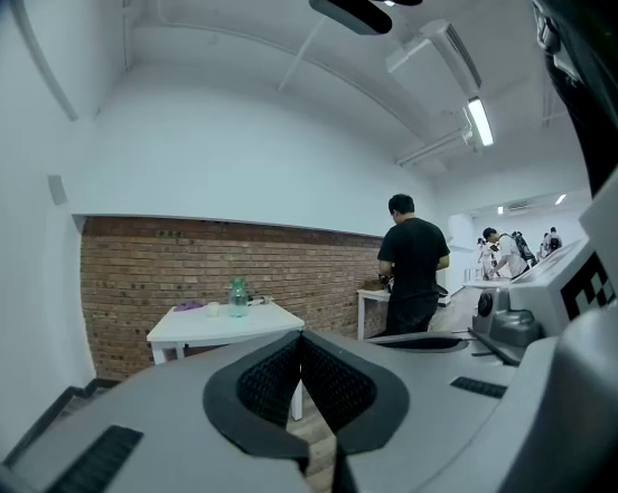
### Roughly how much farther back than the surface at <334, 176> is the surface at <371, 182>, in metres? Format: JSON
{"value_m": 0.35}

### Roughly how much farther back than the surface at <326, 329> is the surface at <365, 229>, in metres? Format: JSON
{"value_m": 0.26}

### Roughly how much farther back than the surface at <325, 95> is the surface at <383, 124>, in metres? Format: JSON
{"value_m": 0.47}

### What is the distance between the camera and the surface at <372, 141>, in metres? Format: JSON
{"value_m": 2.32}

